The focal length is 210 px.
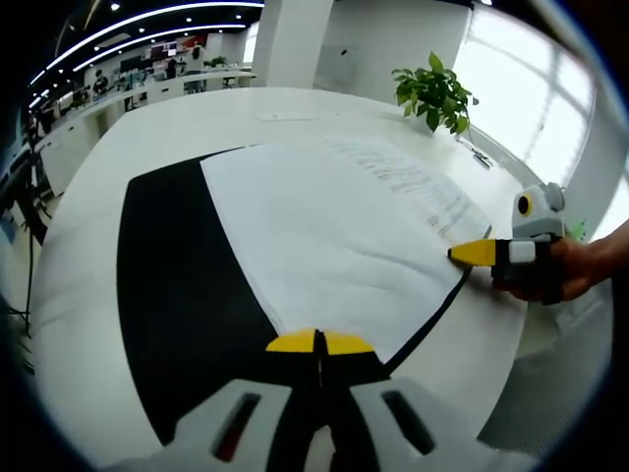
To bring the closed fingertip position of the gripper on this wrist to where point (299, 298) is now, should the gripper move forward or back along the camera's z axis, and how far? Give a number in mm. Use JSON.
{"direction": "forward", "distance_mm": 21}

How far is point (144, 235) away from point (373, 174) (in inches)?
11.17

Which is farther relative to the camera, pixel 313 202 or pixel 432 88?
pixel 432 88

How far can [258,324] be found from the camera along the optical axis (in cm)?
12.1

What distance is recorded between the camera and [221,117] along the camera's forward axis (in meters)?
0.383

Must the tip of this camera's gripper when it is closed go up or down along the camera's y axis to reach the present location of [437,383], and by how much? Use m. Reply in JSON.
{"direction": "down", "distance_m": 0.052}

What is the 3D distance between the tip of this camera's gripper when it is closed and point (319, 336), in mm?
4

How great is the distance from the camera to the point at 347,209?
0.683 ft

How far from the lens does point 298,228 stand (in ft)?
0.593

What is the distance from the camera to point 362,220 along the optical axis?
201mm

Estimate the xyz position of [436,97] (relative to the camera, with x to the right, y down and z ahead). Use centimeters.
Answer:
(48.9, -56.2, 59.9)

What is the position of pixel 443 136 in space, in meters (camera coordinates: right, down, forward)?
(0.675, -0.530, 0.859)

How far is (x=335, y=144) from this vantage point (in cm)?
32.3

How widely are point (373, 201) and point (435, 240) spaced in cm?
8.3

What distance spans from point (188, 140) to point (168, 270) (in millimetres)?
271

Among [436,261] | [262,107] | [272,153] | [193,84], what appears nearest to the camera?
[436,261]

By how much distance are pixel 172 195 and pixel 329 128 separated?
35.5 cm

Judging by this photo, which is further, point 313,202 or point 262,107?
point 262,107

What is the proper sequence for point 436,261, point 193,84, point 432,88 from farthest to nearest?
point 193,84, point 432,88, point 436,261

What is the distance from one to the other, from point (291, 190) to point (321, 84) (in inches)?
144.03

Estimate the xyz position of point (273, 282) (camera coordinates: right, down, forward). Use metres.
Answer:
(-0.030, 0.033, 0.142)

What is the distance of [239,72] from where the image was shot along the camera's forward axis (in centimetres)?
180.8

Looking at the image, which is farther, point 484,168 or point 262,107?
point 484,168

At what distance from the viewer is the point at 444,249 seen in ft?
0.633

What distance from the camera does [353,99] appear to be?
0.909 m

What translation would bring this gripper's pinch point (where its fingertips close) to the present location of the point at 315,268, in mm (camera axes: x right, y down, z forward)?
(-4, -34, 40)

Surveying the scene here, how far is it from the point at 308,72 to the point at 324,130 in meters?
2.825
